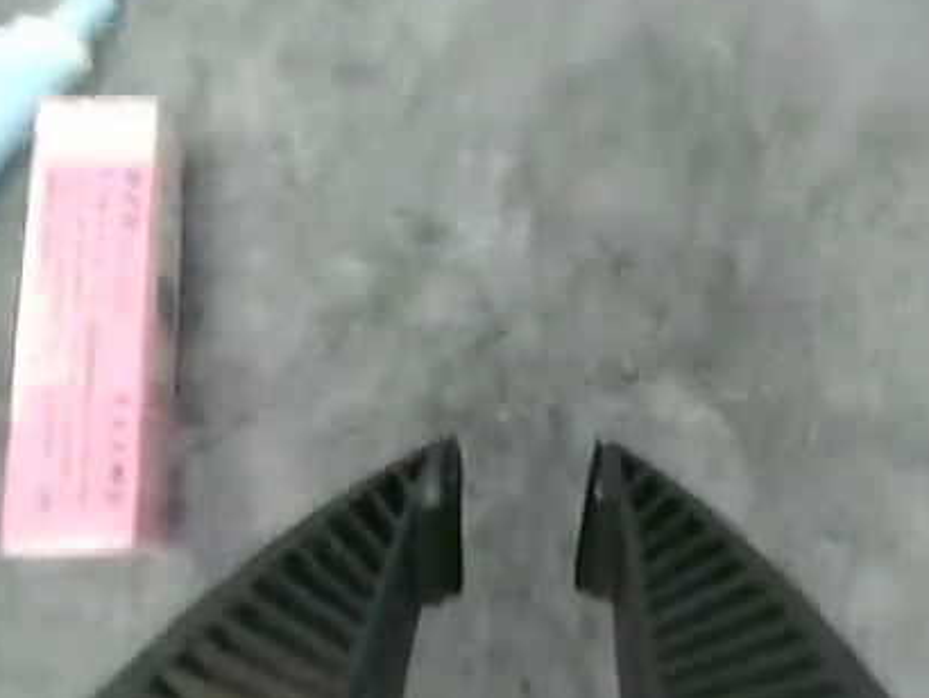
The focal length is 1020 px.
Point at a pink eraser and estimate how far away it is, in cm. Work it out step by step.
Pixel: (89, 325)
Opposite edges: (81, 556), (110, 97)
Apparent size = √((110 − 81)² + (556 − 97)²) = 460 px
Physical size ≈ 6.0 cm
Distance = focal length × physical size / apparent size = 1020 × 6.0 / 460 = 13.3 cm
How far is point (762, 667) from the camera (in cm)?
9.2
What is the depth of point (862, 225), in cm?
16.9
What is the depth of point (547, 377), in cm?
15.3
